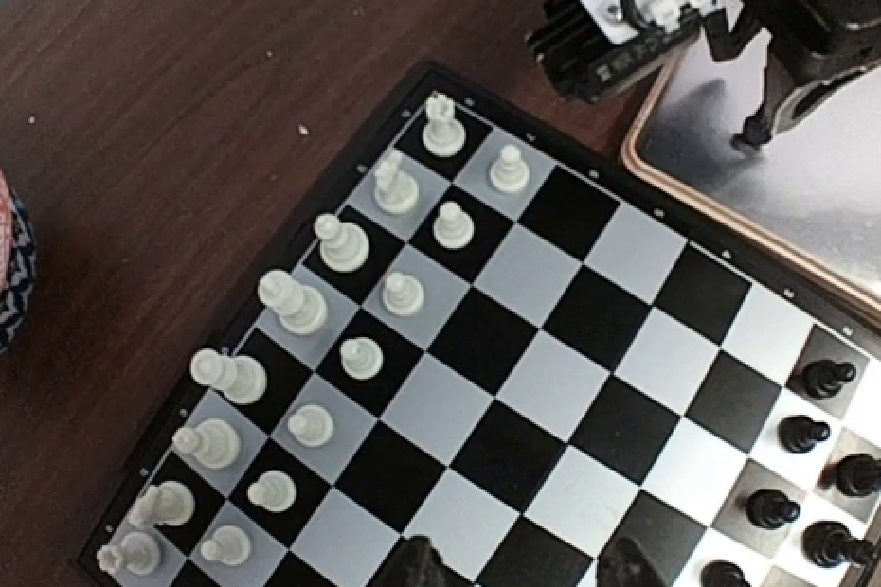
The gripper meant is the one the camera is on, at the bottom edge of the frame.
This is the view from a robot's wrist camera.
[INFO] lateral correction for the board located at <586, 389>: Right
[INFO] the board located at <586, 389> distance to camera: 23.5 cm
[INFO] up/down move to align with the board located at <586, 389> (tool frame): Down by 6.3 cm
